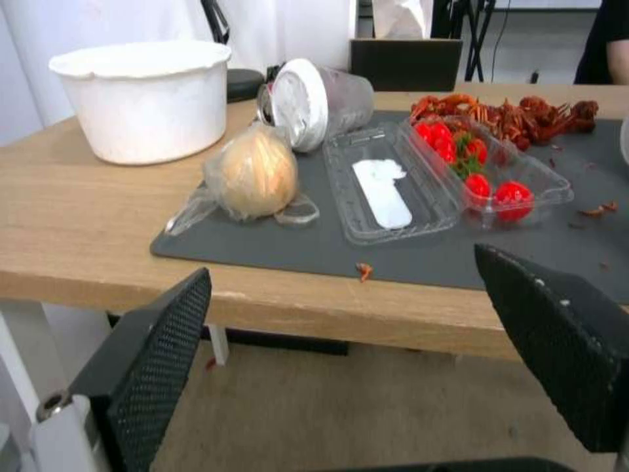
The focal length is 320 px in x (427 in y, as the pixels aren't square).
For this image, is the spot at pixel <63, 187> less than 30 cm away from the camera?
a. No b. Yes
Answer:
a. No
How far away does the spot at pixel <211, 438> sit from the point where this was shot?
a. 46 cm b. 99 cm
Answer:
b. 99 cm
Next, the distance between the spot at pixel <107, 267> and the spot at pixel <514, 321>.
a. 59 cm b. 118 cm c. 15 cm d. 30 cm
Answer:
d. 30 cm
